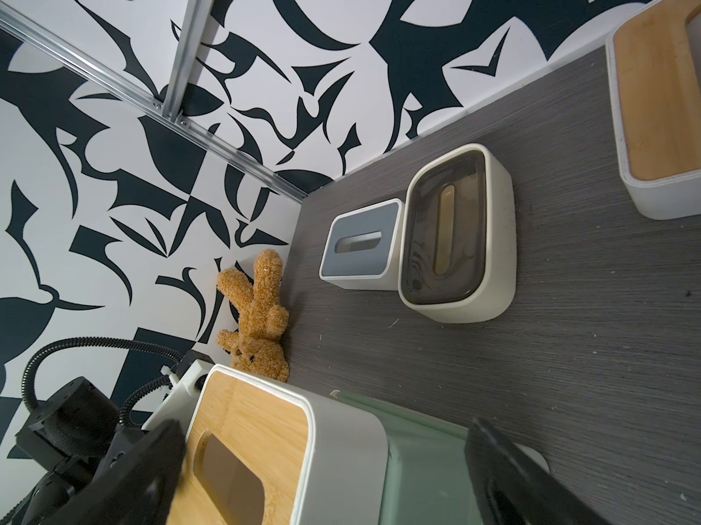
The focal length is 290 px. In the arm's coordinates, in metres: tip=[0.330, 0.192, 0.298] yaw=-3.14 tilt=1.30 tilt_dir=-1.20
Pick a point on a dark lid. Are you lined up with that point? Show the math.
Dark lid: at (444, 237)
Going straight down, the gripper lands at: (611, 480)
Gap right in the image ≈ -0.039 m
Gap up in the image ≈ 0.225 m
Image right, in the arm's axes = (cos(yaw), sin(yaw)) = (cos(-3.14), sin(-3.14)) = (-1.000, -0.002)
Image up, in the arm's axes = (-sin(yaw), cos(yaw)) = (0.002, -1.000)
Move = gap right × image right + gap up × image up = -0.039 × (-1.000, -0.002) + 0.225 × (0.002, -1.000) = (0.039, -0.225) m
Target = tip + move = (0.330, 0.192) + (0.039, -0.225) = (0.369, -0.033) m
Distance to move = √(0.039² + (-0.225)²) = 0.228 m
Lined up (within 0.02 m)? 0.228 ≥ 0.02, so no
